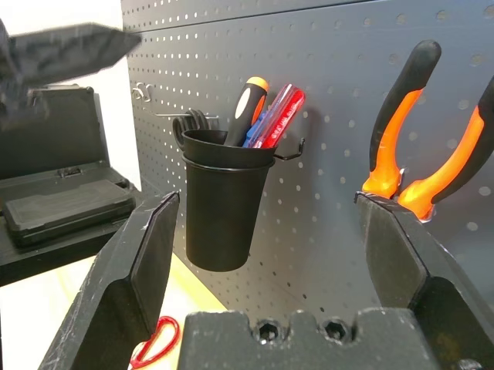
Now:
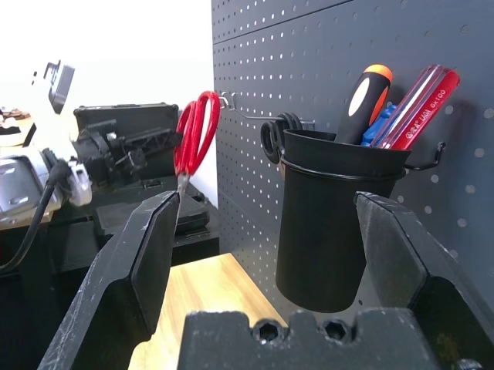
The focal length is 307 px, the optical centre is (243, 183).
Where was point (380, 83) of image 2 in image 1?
[258, 93]
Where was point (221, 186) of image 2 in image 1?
[143, 172]
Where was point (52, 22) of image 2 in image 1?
out of view
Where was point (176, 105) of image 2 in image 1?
[91, 88]
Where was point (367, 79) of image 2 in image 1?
[248, 89]
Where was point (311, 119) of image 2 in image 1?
[215, 115]
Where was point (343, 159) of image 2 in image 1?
[224, 156]
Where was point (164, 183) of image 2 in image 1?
[83, 170]
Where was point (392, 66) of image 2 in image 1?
[269, 77]
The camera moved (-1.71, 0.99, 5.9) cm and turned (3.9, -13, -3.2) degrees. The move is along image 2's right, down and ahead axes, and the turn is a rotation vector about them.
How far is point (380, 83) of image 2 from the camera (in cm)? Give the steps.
In image 1: (258, 93)
Lens distortion: small
Without the rotation = (258, 93) rotated by (-3.9, 13, 3.2) degrees = (334, 115)
Disparity in x = 334 - 380 = -46 px
Pixels from centre = 334 - 243 = 91 px
Depth = (focal length * move right - pixels from centre * move ahead) / disparity = (307 * (-1.71) - 91 * 5.9) / (-46) = (-524.97 - 536.9) / (-46) = -1061.87 / (-46) = 23.1 cm
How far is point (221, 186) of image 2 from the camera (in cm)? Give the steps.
In image 1: (143, 172)
Lens distortion: small
Without the rotation = (143, 172) rotated by (-3.9, 13, 3.2) degrees = (216, 190)
Disparity in x = 216 - 221 = -5 px, too small to triangulate
Estimated depth ~ 65.3 cm
